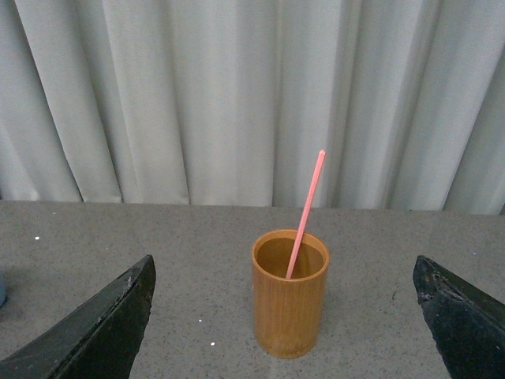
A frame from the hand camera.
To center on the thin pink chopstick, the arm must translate right.
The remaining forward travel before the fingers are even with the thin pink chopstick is 0.24 m.
